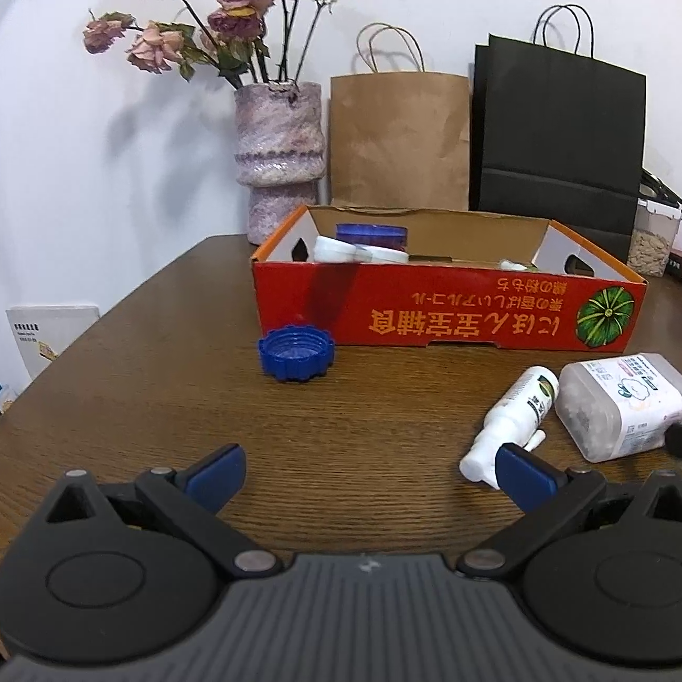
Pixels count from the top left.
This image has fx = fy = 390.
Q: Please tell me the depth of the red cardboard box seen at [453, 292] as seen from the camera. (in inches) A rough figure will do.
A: About 11 inches from the camera.
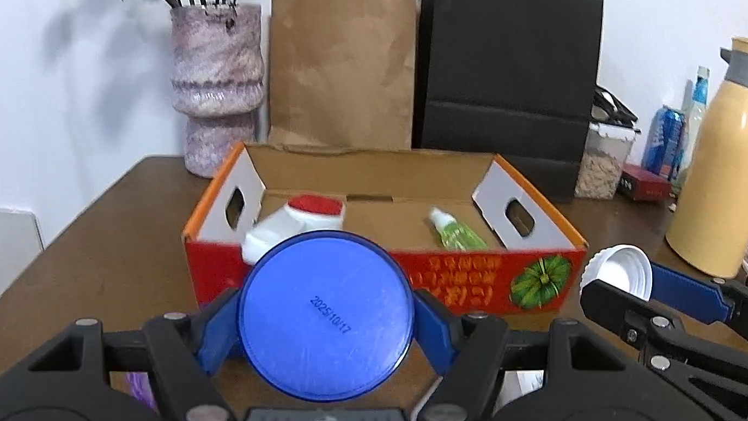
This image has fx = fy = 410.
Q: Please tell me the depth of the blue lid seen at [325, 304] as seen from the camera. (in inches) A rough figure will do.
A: About 5 inches from the camera.
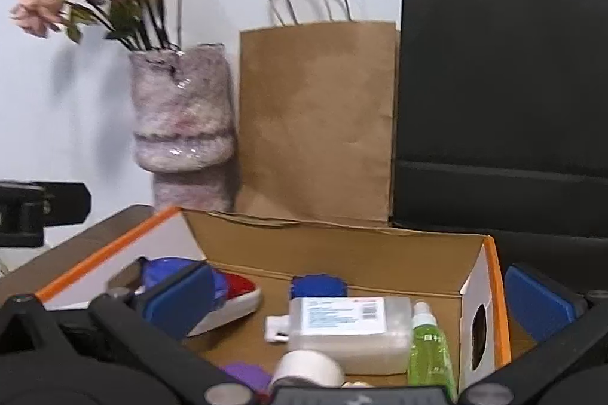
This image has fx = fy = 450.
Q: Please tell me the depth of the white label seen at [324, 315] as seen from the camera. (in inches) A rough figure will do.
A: About 11 inches from the camera.
